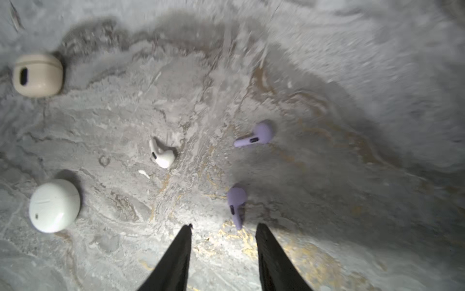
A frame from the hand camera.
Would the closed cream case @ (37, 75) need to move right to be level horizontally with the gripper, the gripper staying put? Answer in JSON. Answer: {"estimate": true}
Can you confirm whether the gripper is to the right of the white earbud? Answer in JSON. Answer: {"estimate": true}
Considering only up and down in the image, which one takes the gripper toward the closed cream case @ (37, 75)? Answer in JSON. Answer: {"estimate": "up"}
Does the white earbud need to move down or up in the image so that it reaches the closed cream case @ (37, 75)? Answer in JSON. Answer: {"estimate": "up"}
